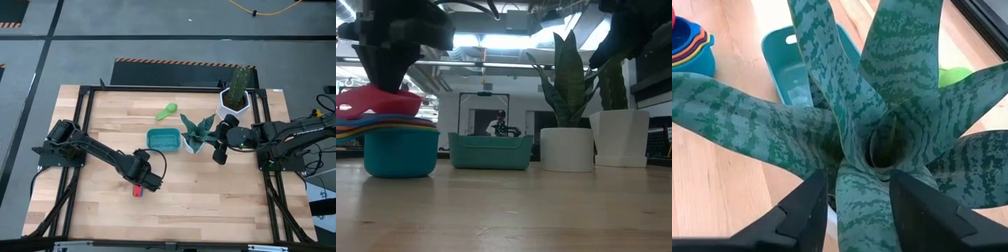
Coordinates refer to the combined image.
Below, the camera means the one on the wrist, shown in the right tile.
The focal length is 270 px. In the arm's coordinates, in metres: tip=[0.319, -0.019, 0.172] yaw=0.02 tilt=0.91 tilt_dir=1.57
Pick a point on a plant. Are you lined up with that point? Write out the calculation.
Plant: pixel (880, 139)
Spot straight below the gripper: (860, 197)
Offset right in the image: about 0.016 m
Offset up in the image: about 0.043 m
Image right, in the arm's axes = (cos(yaw), sin(yaw)) = (cos(0.02), sin(0.02)) = (1.000, 0.020)
Image up, in the arm's axes = (-sin(yaw), cos(yaw)) = (-0.020, 1.000)
Move = offset right * image right + offset up * image up = 0.016 * (1.000, 0.020) + 0.043 * (-0.020, 1.000) = (0.015, 0.043) m
New position = tip + move = (0.319, -0.019) + (0.015, 0.043) = (0.334, 0.024) m
Length of the move = sqrt(0.015^2 + 0.043^2) = 0.046 m
Lined up (within 0.02 m)? 0.046 >= 0.02, so no
